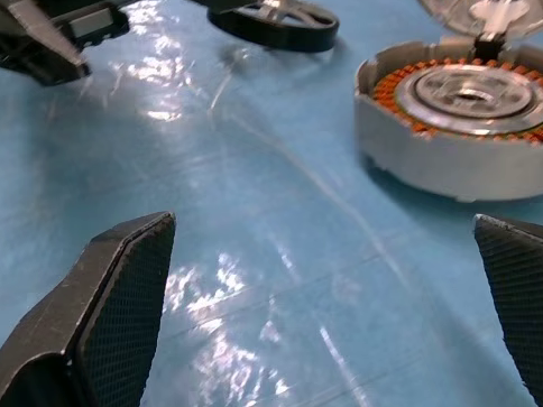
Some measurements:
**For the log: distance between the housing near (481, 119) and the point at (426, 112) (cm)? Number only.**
2.0

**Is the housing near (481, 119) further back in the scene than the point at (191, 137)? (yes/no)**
no

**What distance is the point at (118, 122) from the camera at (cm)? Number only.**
23.9

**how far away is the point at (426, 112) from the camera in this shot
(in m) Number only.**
0.172

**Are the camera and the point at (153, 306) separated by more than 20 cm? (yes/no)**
no

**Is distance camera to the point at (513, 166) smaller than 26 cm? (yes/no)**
yes

